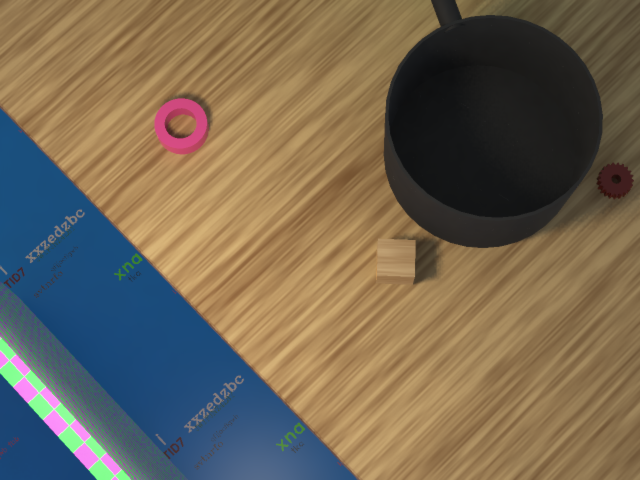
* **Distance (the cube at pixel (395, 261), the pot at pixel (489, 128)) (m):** 0.18
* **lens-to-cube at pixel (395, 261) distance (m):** 1.25
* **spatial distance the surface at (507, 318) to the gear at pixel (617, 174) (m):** 0.18
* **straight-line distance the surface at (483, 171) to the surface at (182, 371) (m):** 0.97
